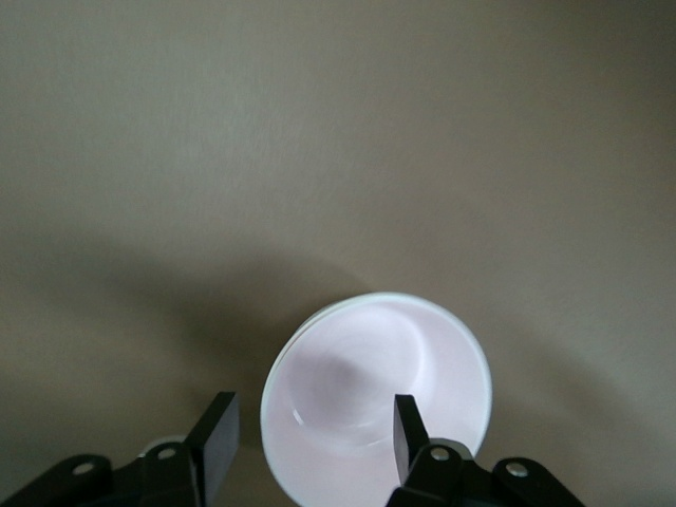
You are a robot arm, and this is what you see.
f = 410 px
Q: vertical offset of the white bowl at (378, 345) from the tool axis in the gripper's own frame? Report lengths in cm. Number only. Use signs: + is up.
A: +0.5
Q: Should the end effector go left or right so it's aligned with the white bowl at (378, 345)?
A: right
